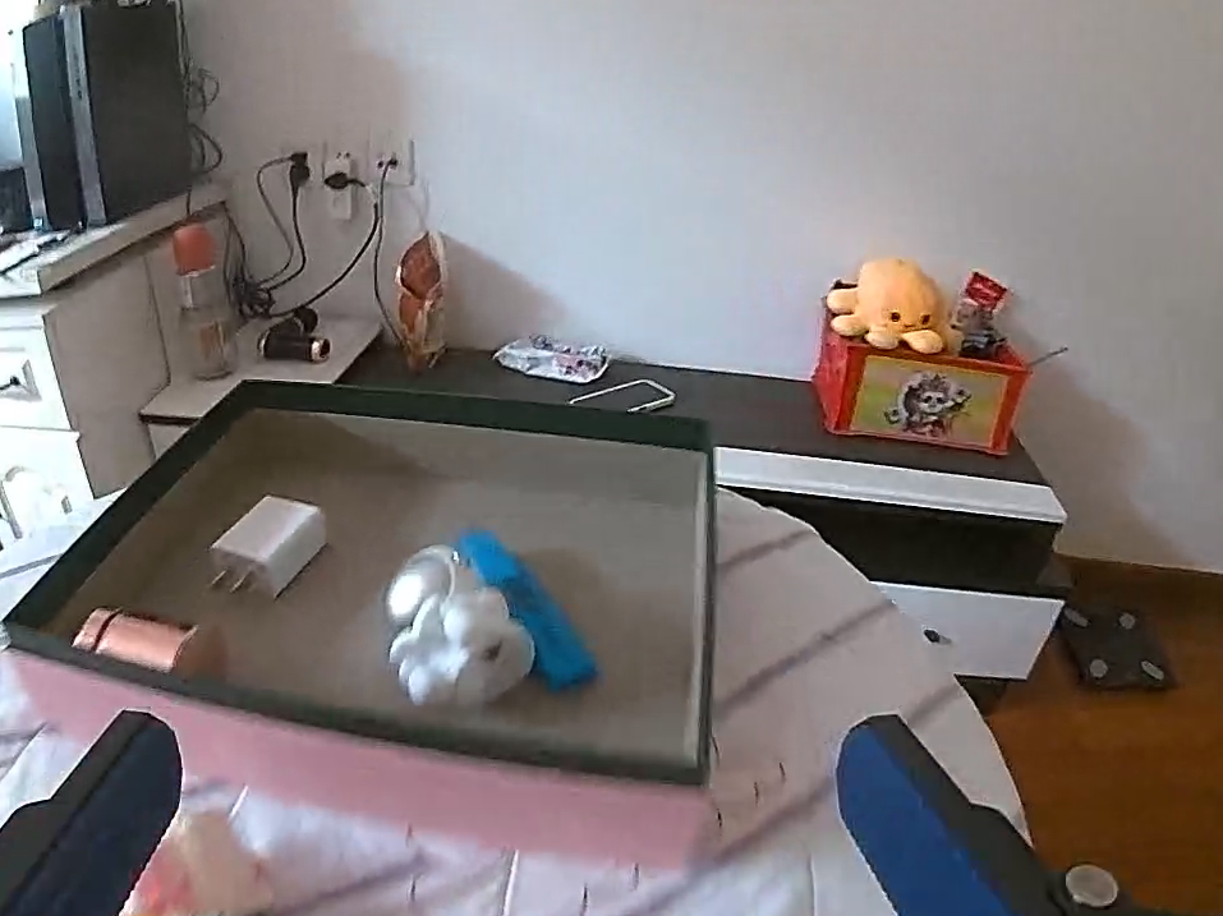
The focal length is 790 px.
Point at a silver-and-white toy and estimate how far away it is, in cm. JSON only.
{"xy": [450, 627], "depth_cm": 28.7}
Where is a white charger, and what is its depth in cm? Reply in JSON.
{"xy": [271, 544], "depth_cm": 37.1}
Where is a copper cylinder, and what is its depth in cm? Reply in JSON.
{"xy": [150, 640], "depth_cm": 28.2}
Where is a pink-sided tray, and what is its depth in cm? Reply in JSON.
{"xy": [392, 781], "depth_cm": 25.2}
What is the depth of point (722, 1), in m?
1.02
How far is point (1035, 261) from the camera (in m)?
1.11
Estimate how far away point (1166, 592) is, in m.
1.34
